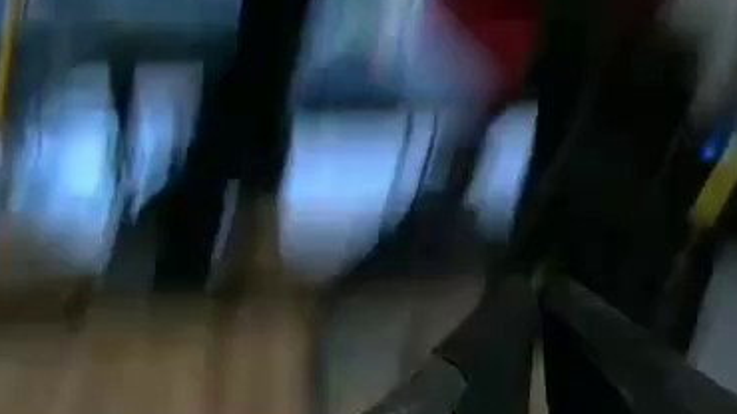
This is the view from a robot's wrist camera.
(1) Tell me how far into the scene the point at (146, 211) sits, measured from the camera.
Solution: 64.4 cm
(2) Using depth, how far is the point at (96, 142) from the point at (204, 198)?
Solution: 10.4 cm
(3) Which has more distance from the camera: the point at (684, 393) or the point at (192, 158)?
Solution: The point at (192, 158)
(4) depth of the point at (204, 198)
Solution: 63.4 cm
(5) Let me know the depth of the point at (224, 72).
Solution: 58.7 cm
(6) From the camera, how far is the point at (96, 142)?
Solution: 62.6 cm
